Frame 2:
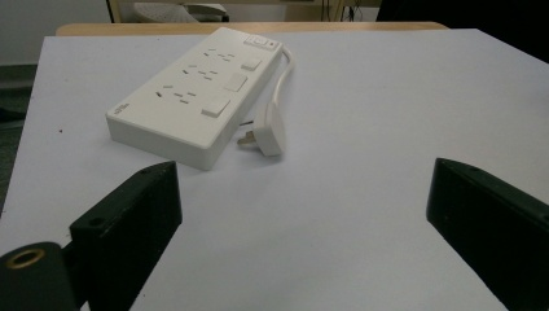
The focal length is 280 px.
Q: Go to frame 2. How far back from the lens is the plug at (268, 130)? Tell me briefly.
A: The plug at (268, 130) sits 21.5cm from the camera.
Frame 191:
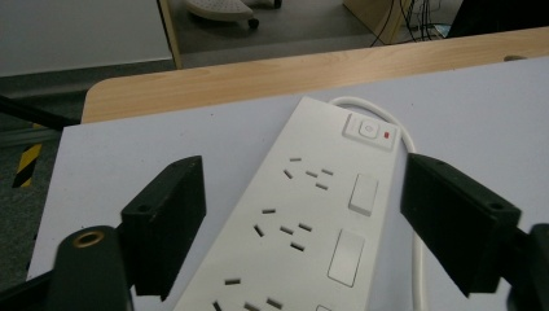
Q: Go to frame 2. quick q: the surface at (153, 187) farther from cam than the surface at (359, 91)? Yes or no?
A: no
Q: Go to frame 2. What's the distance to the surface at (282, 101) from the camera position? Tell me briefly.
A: The depth of the surface at (282, 101) is 30.4cm.
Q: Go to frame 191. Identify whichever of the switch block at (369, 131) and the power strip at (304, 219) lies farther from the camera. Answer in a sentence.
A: Comparing the switch block at (369, 131) with the power strip at (304, 219), the object at greater depth is the switch block.
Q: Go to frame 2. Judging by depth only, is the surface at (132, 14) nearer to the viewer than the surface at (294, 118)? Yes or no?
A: no
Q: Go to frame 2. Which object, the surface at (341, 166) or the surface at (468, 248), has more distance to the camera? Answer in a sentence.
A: Given the surface at (341, 166) and the surface at (468, 248), the farther one from the lens is the surface at (341, 166).
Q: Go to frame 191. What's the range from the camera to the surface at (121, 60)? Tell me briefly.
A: The surface at (121, 60) is at a depth of 123.4cm.
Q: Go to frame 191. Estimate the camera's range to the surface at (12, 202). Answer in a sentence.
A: The distance between the lens and the surface at (12, 202) is 90.7cm.
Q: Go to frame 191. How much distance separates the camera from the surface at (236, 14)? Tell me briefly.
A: Measured from the camera, the surface at (236, 14) is 155.6cm away.
